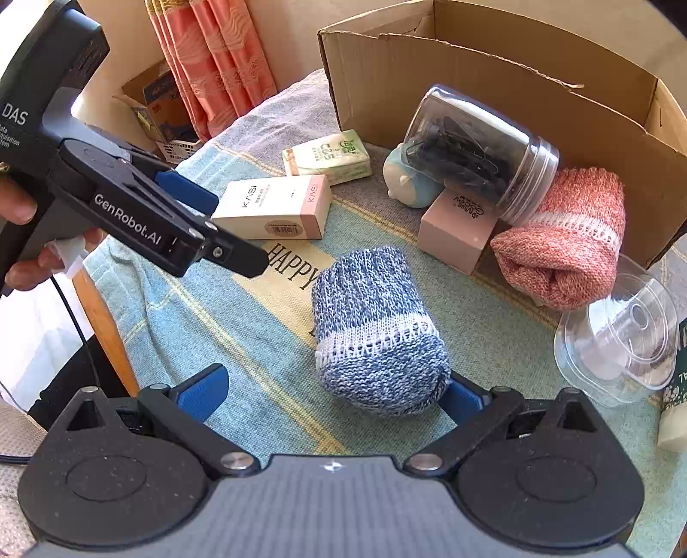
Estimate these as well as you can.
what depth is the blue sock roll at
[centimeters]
12.8 centimeters
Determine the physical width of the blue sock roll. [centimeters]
5.1 centimeters
